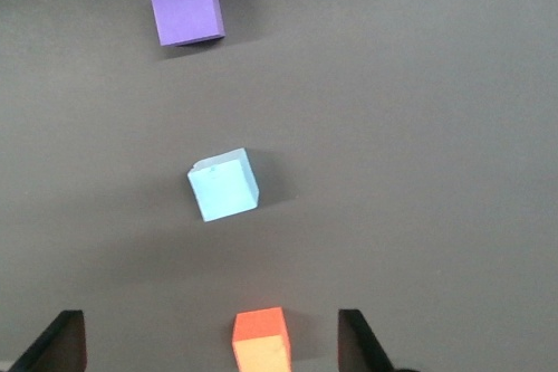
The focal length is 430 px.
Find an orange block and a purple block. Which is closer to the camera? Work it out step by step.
Orange block: at (259, 341), depth: about 51.9 cm
Purple block: at (185, 2), depth: about 42.7 cm
Compare the depths: 42.7 < 51.9
Closer: purple block
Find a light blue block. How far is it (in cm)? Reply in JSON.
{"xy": [224, 187], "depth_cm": 46.9}
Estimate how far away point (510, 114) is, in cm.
47.6
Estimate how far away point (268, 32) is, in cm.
48.1
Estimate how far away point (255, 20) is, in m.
0.48
